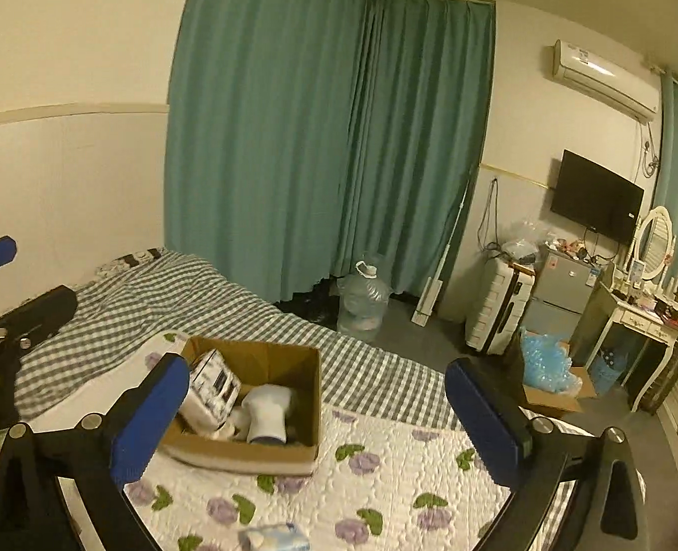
For this image, determine the depth of the small fridge at column 558, row 296. No need to be exact. Tell me briefly. -> It's about 5ft away.
So how far away from us is the suitcase at column 493, row 307 in this picture? No need to be exact. Tell me briefly. -> Looks like 5ft.
Any idea how far the patterned white pack at column 214, row 390 is from the suitcase at column 493, row 307? No need to be exact. Tell me briefly. -> Close to 5ft.
What's the camera's distance to the point at column 226, row 505? No need to be exact. Tell me briefly. -> That's 1ft.
Please tell me the depth of the point at column 505, row 219 as seen from the camera. No need to be exact. Tell me briefly. -> It's about 6ft away.
As seen in the photo, which lies farther from the camera: the grey checked blanket at column 199, row 302 or the flowered quilt at column 394, row 482? Tell me briefly. -> The grey checked blanket sits farther back.
the depth at the point at column 249, row 179? No need to be exact. Tell me briefly. -> Maybe 4ft.
Would you say the open cardboard box at column 303, row 372 sits under 0.7ft away from the camera? (yes/no) -> no
